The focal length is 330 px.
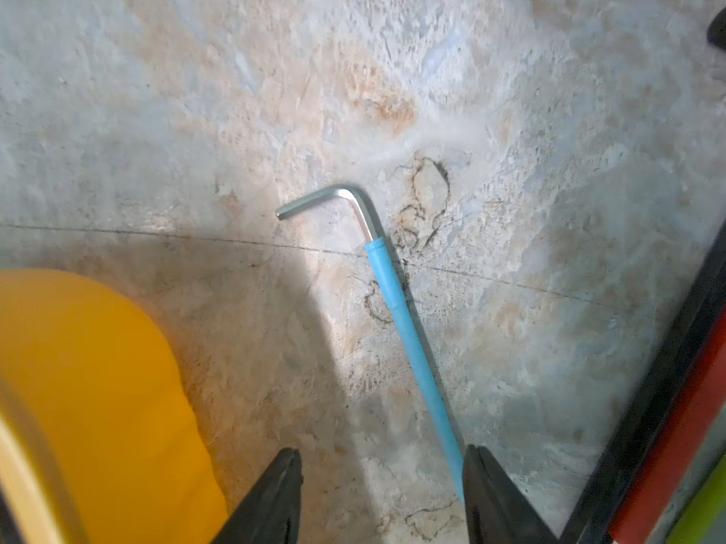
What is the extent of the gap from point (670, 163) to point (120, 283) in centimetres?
19.5

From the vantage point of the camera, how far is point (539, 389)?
124 mm

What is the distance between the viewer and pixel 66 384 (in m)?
0.068

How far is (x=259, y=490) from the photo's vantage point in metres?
0.077

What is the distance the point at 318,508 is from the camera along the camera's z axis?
0.130 m

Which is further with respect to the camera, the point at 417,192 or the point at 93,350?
the point at 417,192

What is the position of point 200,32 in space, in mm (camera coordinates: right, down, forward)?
(-51, -70, 108)

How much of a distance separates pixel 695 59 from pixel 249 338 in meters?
0.177

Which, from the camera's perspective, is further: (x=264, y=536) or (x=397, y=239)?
(x=397, y=239)

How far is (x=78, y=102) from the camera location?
111mm

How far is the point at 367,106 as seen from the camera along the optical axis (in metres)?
0.111

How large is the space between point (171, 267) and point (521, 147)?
0.126m

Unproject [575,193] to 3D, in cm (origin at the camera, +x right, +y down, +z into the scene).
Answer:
(7.5, -2.6, 11.5)

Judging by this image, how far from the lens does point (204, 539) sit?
89 mm

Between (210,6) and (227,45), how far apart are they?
0.038 feet

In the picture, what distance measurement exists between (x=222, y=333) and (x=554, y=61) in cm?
14.2

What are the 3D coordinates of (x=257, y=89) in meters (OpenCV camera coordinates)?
(-0.034, -0.055, 0.110)

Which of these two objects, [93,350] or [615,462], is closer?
[93,350]

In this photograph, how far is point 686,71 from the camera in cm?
11.0

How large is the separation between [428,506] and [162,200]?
14.4 cm

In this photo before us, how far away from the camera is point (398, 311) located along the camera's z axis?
0.385 ft
